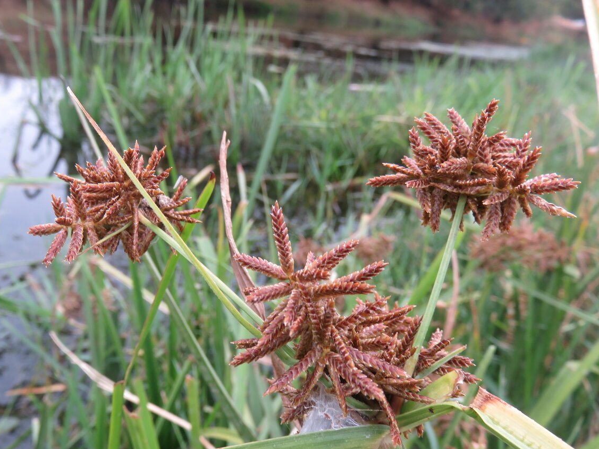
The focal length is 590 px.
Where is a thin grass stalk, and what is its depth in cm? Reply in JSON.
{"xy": [169, 228], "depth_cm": 10.3}
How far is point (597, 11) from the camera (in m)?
0.126
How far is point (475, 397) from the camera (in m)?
0.099
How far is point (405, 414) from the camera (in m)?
0.104
